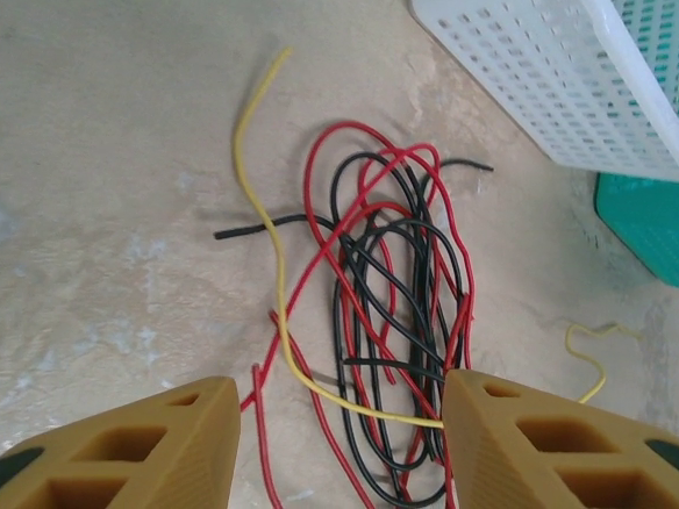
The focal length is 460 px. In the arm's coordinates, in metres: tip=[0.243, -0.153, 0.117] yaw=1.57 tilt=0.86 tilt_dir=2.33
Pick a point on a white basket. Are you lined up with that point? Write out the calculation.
White basket: at (549, 27)
Going straight down, the gripper lands at: (163, 335)
Error right in the picture ≈ 0.142 m
Error up in the picture ≈ 0.139 m
Picture right, in the arm's axes = (cos(yaw), sin(yaw)) = (cos(1.57), sin(1.57)) = (0.001, 1.000)
Picture up, in the arm's axes = (-sin(yaw), cos(yaw)) = (-1.000, 0.001)
Move = error right · picture right + error up · picture up = 0.142 · (0.001, 1.000) + 0.139 · (-1.000, 0.001) = (-0.139, 0.142) m
Goal = tip + move = (0.243, -0.153) + (-0.139, 0.142) = (0.104, -0.011) m
Length of the move = √((-0.139)² + 0.142²) = 0.199 m
Lined up (within 0.02 m)? 0.199 ≥ 0.02, so no
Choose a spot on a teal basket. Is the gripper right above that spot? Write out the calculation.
Teal basket: at (659, 219)
Going straight down, the gripper lands at: (163, 335)
Error right in the picture ≈ 0.362 m
Error up in the picture ≈ 0.068 m
Picture right, in the arm's axes = (cos(yaw), sin(yaw)) = (cos(1.57), sin(1.57)) = (0.001, 1.000)
Picture up, in the arm's axes = (-sin(yaw), cos(yaw)) = (-1.000, 0.001)
Move = error right · picture right + error up · picture up = 0.362 · (0.001, 1.000) + 0.068 · (-1.000, 0.001) = (-0.068, 0.362) m
Goal = tip + move = (0.243, -0.153) + (-0.068, 0.362) = (0.175, 0.209) m
Length of the move = √((-0.068)² + 0.362²) = 0.368 m
Lined up (within 0.02 m)? 0.368 ≥ 0.02, so no
